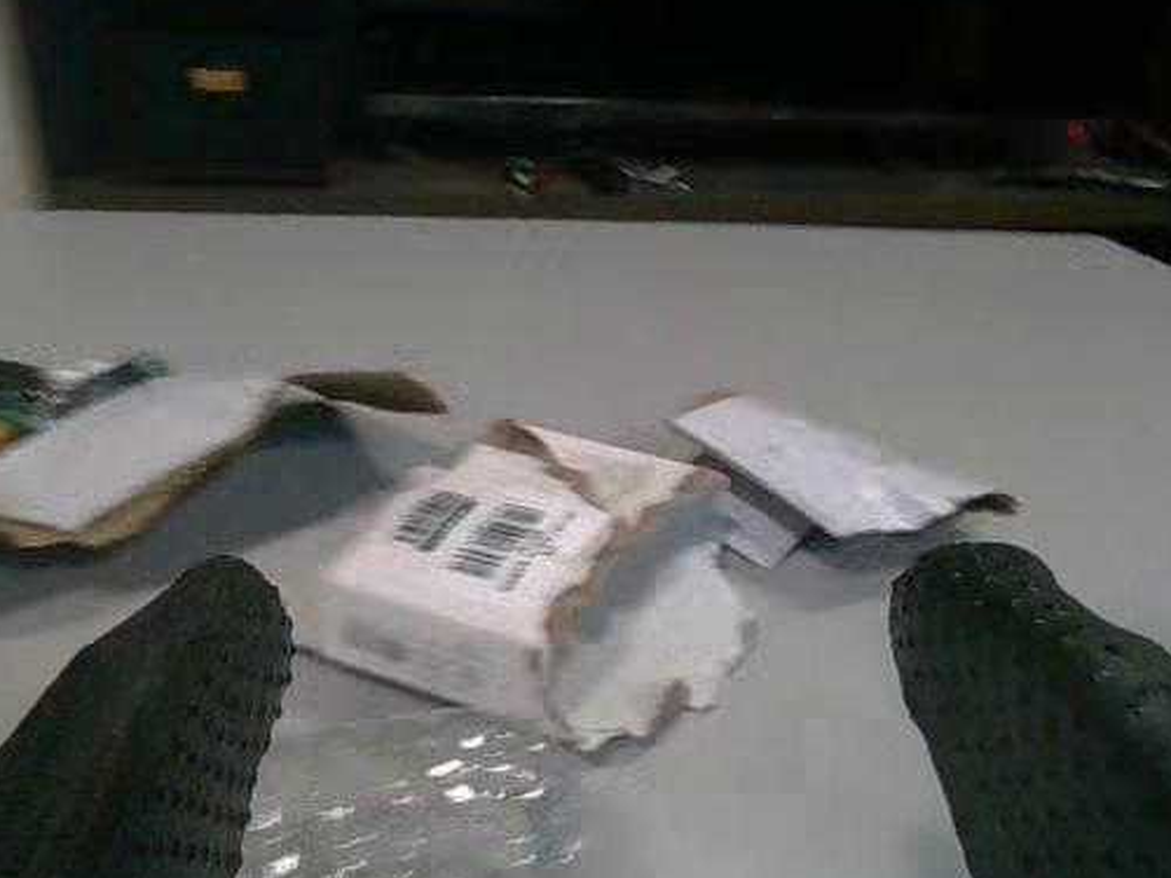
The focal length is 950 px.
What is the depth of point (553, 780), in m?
0.208
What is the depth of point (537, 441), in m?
0.272
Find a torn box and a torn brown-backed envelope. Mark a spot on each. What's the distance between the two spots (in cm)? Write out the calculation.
Torn box: at (539, 579), depth ≈ 21.7 cm
Torn brown-backed envelope: at (97, 478), depth ≈ 27.2 cm
Gap in the image plane ≈ 12.8 cm
Depth gap = 27.2 - 21.7 = 5.5 cm
Straight-line distance = sqrt(gap in the image plane^2 + depth gap^2) = sqrt(12.8^2 + 5.5^2) = 13.9 cm
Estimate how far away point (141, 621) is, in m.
0.083
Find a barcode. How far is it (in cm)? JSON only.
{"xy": [514, 525], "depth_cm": 23.5}
